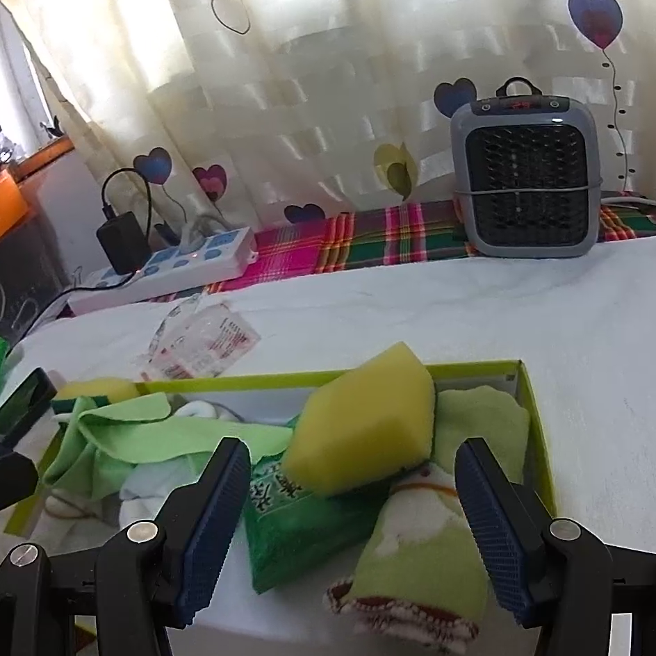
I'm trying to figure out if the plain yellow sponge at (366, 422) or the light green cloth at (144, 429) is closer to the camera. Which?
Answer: plain yellow sponge
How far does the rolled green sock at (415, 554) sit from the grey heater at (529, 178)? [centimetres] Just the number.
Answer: 26.8
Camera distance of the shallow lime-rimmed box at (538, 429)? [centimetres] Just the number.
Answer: 15.6
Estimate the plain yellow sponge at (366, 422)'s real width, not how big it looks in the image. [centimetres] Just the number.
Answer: 6.6
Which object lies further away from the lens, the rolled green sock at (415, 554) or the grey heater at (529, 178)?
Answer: grey heater
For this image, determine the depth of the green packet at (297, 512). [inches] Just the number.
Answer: 6.4
